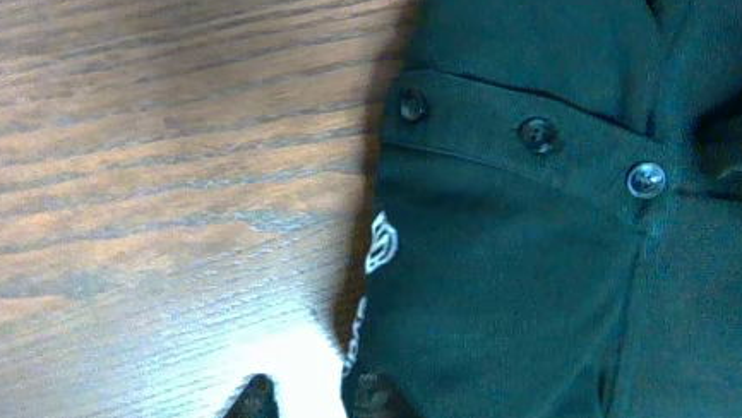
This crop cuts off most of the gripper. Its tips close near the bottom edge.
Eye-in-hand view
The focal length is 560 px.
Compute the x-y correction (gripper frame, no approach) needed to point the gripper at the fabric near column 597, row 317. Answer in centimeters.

You'd move 9.6 centimetres to the right and 4.8 centimetres down.

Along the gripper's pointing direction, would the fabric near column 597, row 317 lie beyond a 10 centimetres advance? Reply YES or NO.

NO

